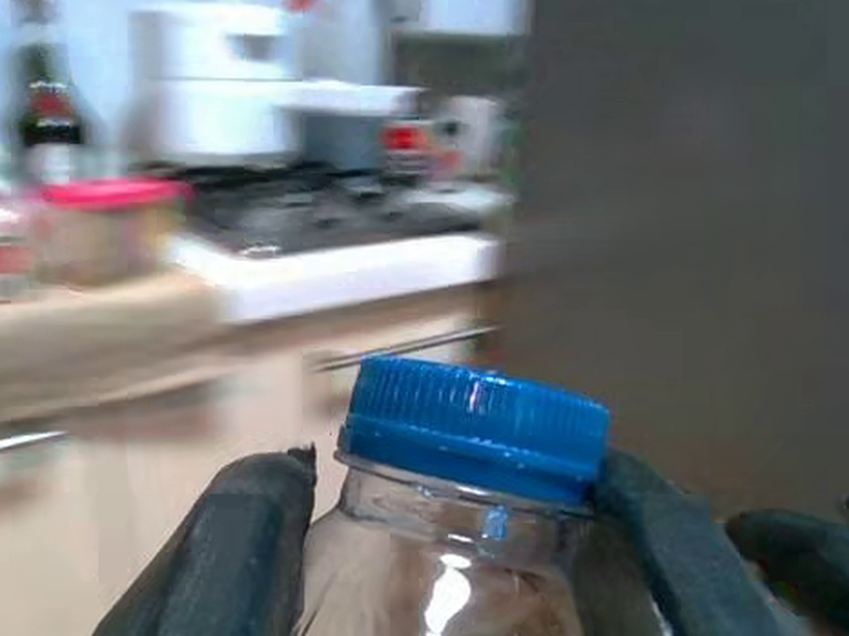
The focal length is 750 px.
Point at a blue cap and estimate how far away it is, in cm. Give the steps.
Pixel: (463, 425)
Edge pixels: (351, 397), (602, 459)
Size in the image = √((602 − 351)² + (459 − 397)²) = 259 px
Actual size ≈ 3.2 cm
Depth = focal length × actual size / size in the image = 750 × 3.2 / 259 = 9.3 cm
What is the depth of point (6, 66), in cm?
78.9
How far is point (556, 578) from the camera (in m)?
0.091
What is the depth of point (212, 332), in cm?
61.6
